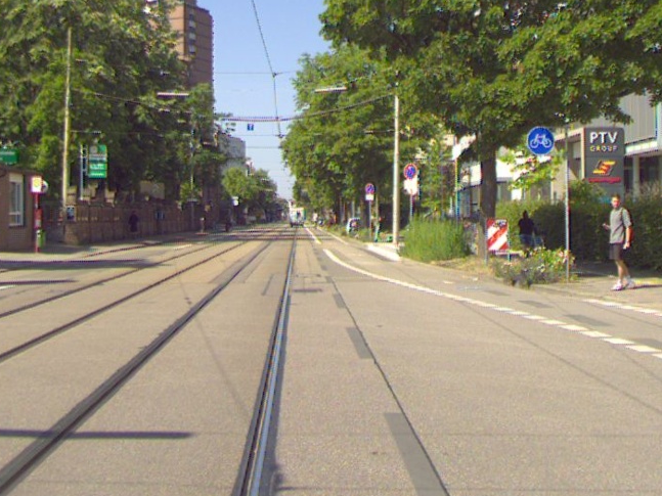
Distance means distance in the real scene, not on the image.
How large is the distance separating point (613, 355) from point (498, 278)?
9654 millimetres

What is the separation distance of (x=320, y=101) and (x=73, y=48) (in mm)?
16736

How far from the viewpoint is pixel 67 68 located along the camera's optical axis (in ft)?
179

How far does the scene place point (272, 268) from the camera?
74.5 ft

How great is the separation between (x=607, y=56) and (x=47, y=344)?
15770mm

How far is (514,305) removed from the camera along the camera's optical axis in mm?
13926

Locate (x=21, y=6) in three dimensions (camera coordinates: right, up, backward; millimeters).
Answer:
(-18673, 14017, -59349)

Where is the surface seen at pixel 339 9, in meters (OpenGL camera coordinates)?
(0.23, 7.07, -30.71)

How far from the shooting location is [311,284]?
1789 cm

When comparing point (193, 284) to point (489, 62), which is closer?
point (193, 284)

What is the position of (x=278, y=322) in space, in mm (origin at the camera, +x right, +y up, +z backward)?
(-636, -852, -12189)

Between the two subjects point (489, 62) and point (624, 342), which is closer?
point (624, 342)

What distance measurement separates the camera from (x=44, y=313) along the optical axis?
13567 mm

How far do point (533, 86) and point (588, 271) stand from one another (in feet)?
15.5

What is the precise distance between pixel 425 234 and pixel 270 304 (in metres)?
19.4

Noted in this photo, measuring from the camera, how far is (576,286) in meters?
16.9

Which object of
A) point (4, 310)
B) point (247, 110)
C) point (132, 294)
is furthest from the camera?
point (247, 110)

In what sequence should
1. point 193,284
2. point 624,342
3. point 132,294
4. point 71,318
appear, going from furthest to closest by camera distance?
1. point 193,284
2. point 132,294
3. point 71,318
4. point 624,342

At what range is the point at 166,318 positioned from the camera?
1280 centimetres

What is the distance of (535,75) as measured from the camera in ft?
69.5

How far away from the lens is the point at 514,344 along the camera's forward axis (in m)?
10.2

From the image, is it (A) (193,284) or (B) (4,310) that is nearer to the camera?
(B) (4,310)

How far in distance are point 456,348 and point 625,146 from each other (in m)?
44.1
